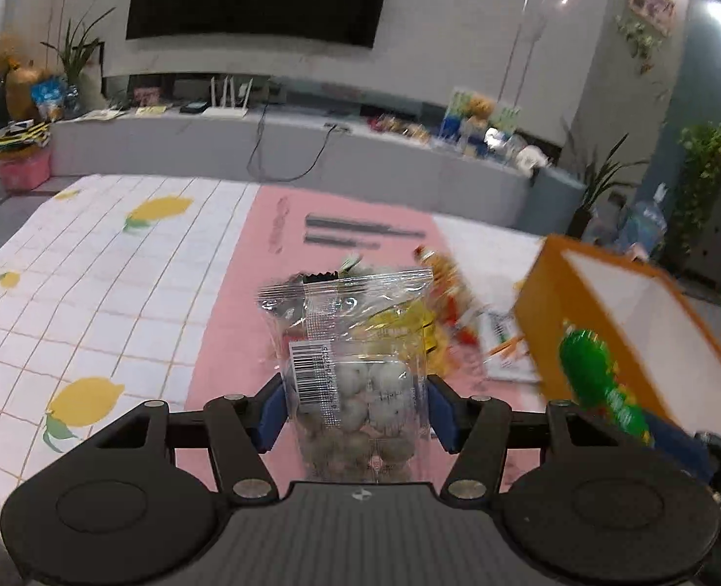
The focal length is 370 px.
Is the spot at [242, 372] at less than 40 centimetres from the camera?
Yes
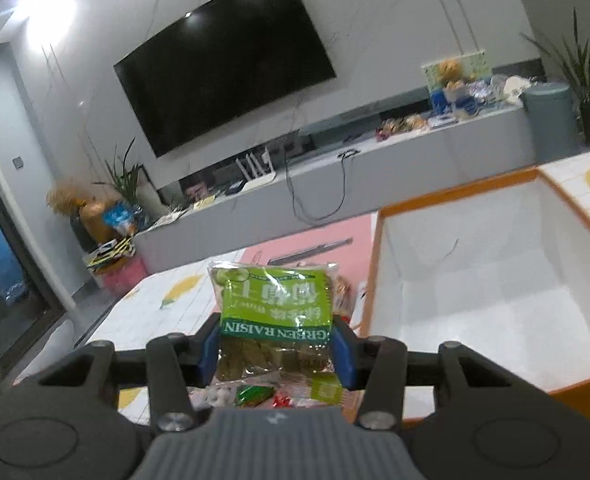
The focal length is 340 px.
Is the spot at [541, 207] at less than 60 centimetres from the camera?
Yes
